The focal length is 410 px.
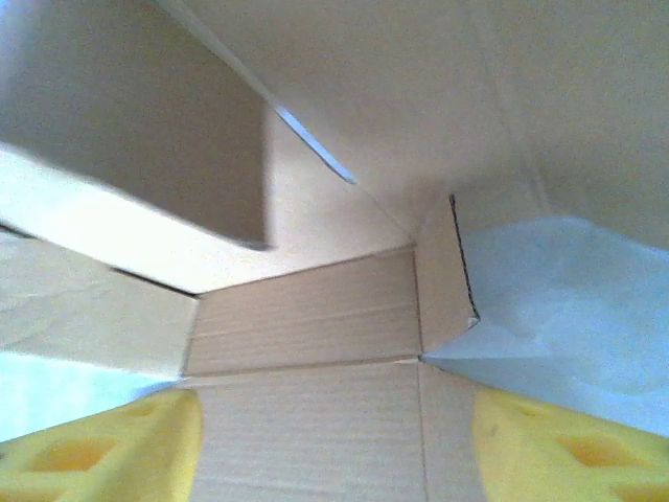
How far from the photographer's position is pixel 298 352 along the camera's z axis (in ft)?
0.654

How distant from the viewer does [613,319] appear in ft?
0.443

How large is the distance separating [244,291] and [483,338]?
0.133 m

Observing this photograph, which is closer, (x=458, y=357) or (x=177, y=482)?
(x=177, y=482)

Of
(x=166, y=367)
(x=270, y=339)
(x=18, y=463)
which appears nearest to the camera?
(x=18, y=463)

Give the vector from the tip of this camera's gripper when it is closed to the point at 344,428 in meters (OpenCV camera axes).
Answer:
(0.003, 0.038, 0.080)

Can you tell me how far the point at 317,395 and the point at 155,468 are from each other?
4.67 inches

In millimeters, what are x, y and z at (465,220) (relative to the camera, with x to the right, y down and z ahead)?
(53, -14, 167)

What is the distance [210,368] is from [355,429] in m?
0.097

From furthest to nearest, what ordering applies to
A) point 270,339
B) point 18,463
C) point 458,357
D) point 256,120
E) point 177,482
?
point 270,339
point 458,357
point 256,120
point 177,482
point 18,463

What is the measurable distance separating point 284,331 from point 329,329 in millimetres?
27

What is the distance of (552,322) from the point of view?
0.145m

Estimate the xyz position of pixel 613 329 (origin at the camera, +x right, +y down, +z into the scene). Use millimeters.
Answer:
(92, 25, 134)

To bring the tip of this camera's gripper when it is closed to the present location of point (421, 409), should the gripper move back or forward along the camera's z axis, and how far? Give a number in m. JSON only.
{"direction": "forward", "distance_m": 0.066}

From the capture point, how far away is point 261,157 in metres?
0.101

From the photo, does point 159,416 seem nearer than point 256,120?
Yes

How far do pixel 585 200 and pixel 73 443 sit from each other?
16.7 centimetres

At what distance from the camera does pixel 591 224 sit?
0.148 m

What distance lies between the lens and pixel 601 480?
0.057 metres

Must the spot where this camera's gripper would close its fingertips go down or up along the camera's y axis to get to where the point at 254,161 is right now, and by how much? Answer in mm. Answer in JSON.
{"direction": "up", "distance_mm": 58}

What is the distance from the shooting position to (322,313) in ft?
0.654

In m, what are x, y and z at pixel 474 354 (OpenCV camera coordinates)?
(0.053, 0.037, 0.155)

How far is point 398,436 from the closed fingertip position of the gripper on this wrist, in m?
0.080

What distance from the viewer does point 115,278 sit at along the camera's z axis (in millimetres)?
213

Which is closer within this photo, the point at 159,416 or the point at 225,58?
the point at 159,416

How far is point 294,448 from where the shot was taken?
18.3cm

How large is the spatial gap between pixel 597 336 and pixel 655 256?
1.27 inches
